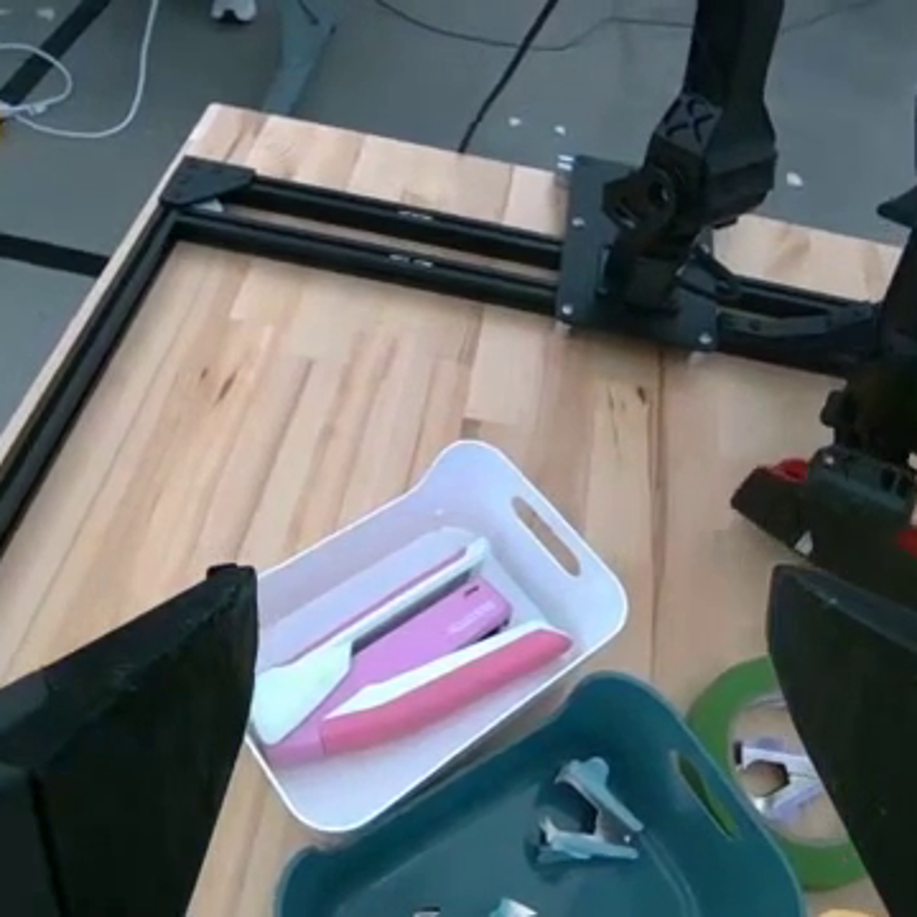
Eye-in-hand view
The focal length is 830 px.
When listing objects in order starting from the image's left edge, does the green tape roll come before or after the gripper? After
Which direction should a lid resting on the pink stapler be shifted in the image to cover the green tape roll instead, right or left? Right
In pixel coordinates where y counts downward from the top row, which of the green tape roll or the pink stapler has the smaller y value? The pink stapler
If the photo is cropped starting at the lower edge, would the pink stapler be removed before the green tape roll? No
